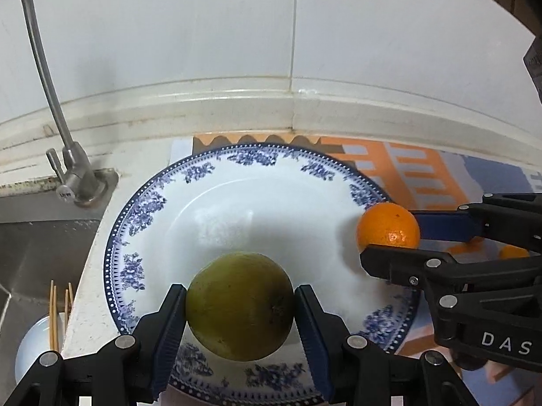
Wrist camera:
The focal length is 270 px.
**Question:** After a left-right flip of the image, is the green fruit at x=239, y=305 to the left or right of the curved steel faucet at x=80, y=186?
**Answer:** left

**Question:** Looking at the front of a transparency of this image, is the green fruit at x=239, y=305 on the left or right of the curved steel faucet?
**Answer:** right

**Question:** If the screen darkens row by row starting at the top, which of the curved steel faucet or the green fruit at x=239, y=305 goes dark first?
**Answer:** the curved steel faucet

